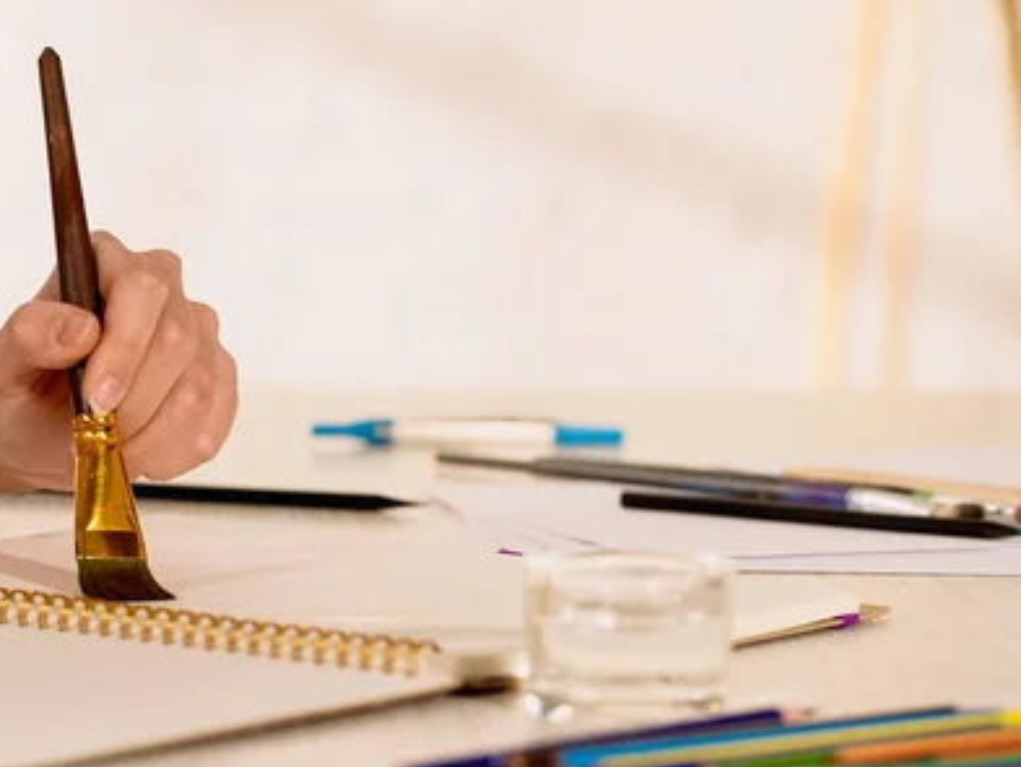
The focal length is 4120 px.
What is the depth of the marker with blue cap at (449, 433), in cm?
209.6
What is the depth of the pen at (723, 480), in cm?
178.6
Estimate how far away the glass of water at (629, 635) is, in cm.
133.4
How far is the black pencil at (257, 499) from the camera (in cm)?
181.9
